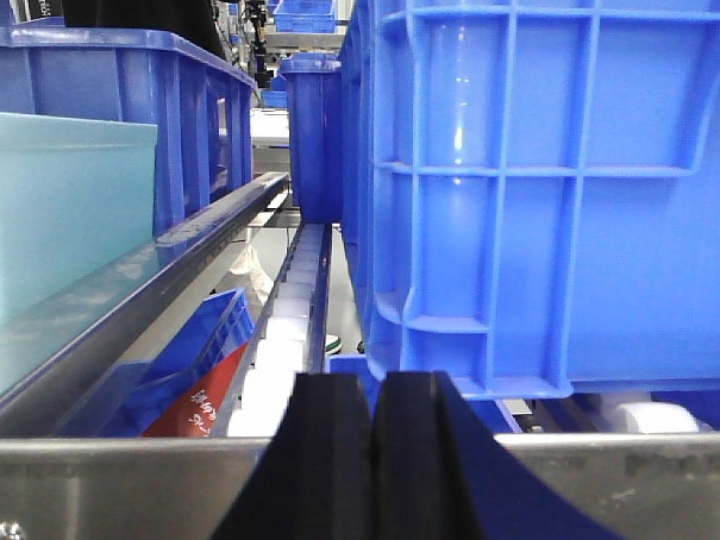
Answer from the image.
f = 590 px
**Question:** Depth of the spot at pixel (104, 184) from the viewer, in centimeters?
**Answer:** 38.4

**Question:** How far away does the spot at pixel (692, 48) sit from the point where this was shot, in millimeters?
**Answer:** 202

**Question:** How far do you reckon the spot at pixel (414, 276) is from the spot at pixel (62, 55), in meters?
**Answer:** 0.368

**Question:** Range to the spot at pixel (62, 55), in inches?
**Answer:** 17.6

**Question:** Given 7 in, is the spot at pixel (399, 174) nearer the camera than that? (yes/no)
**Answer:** no

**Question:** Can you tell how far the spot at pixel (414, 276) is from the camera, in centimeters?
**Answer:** 22.7

